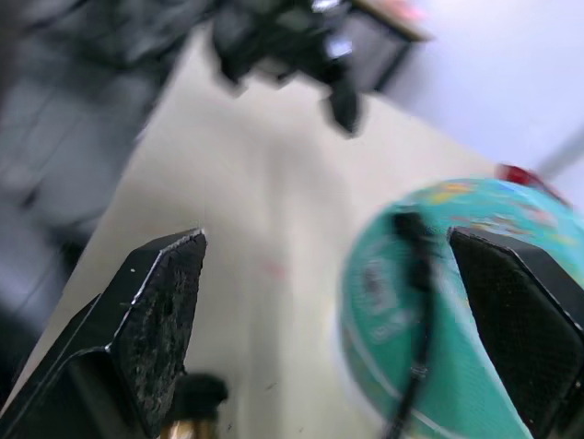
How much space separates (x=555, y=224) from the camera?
176 millimetres

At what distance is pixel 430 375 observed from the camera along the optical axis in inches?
6.75

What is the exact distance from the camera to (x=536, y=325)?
66 mm

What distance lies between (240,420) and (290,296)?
0.098 meters

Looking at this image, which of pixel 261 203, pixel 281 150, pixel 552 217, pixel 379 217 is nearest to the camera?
pixel 552 217

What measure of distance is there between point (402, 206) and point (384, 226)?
0.016 meters

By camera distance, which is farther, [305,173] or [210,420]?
[305,173]

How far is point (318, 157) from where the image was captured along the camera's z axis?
44.7cm

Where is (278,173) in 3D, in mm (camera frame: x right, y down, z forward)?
(-13, -49, 387)

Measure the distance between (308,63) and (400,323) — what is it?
0.169 metres

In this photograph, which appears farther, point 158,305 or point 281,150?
point 281,150

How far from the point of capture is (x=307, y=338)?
0.261 meters

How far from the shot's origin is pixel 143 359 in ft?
0.212

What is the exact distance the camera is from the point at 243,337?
0.240 metres

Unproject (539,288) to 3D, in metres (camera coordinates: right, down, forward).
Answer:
(0.046, 0.013, 0.065)

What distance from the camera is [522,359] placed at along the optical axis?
0.070 m

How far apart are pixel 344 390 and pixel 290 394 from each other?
42mm

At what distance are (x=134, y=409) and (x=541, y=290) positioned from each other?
76 millimetres

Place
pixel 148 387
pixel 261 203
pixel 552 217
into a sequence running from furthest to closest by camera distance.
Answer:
pixel 261 203 → pixel 552 217 → pixel 148 387

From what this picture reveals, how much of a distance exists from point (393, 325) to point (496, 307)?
0.358 feet

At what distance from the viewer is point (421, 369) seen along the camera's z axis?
0.564ft

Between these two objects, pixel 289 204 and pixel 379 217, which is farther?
pixel 289 204

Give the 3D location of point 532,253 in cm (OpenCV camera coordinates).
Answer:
(5.0, 0.7, 7.4)
